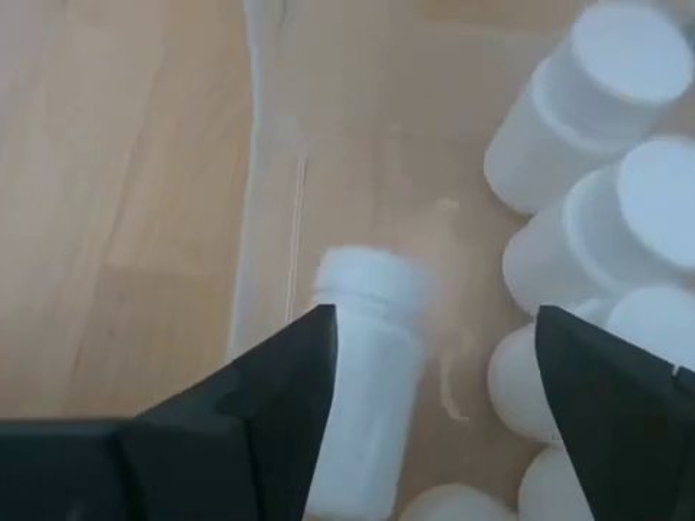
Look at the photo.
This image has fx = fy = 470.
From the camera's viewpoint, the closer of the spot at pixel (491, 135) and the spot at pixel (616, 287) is the spot at pixel (616, 287).
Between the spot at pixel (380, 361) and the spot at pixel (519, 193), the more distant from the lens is the spot at pixel (519, 193).
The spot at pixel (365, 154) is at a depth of 19 cm.
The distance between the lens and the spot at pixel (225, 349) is 17 cm.
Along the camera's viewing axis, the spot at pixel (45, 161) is 19 cm out.
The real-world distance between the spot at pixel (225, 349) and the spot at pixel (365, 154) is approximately 9 cm.
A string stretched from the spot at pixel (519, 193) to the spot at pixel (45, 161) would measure 18 cm.
